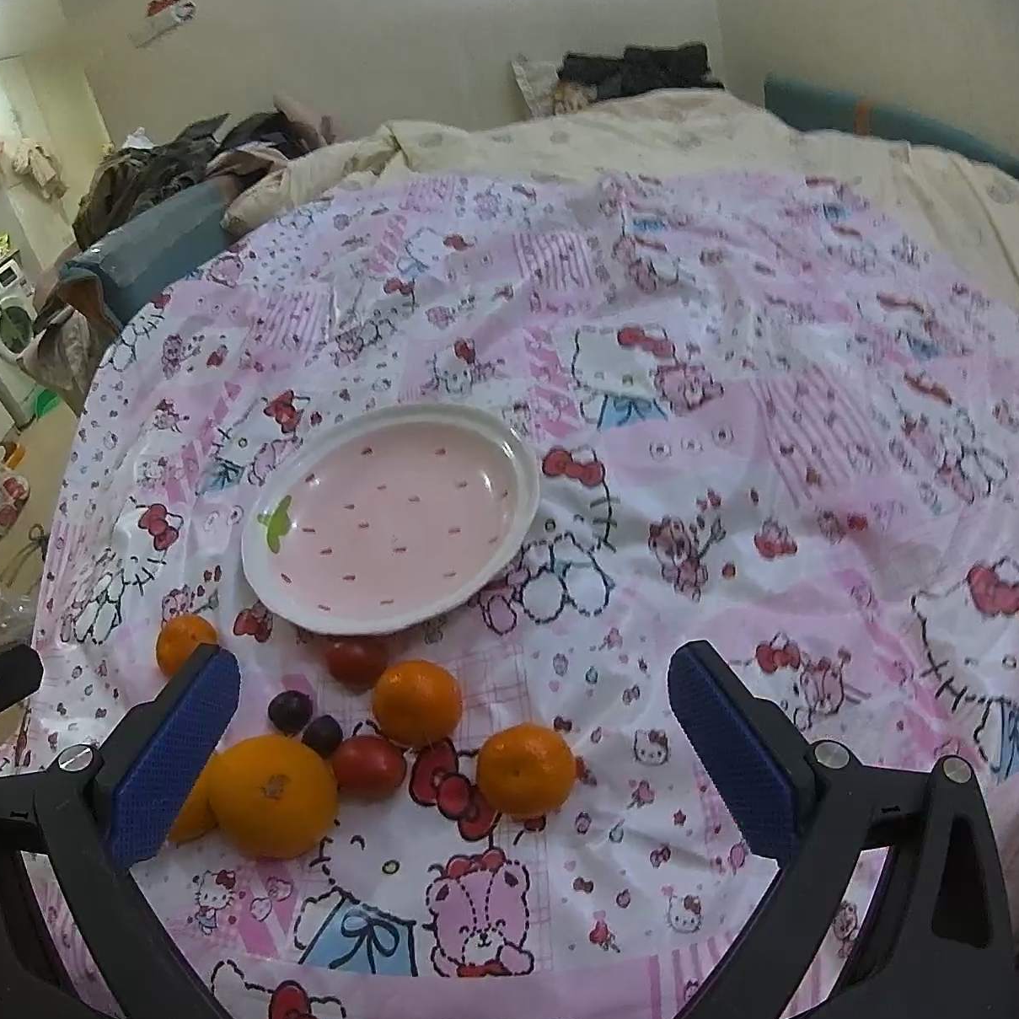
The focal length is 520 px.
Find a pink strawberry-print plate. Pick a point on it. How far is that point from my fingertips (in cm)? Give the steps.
Where the fingertips would meet: at (459, 643), depth ≈ 12.9 cm
Pink strawberry-print plate: at (398, 514), depth ≈ 35.7 cm
Forward = object depth - fingertip depth = 35.7 - 12.9 = 22.8 cm
Right of the fingertips ≈ -4.0 cm
Down from the fingertips ≈ -2.6 cm
Straight-line distance = √(forward² + right² + down²) = √(22.8² + (-4.0)² + (-2.6)²) = 23.3 cm
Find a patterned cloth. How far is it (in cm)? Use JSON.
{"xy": [814, 458], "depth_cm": 27.9}
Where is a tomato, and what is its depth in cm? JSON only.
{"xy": [370, 765], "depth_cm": 22.1}
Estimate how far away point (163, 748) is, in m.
0.07
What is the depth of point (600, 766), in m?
0.21
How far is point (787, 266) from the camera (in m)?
0.45
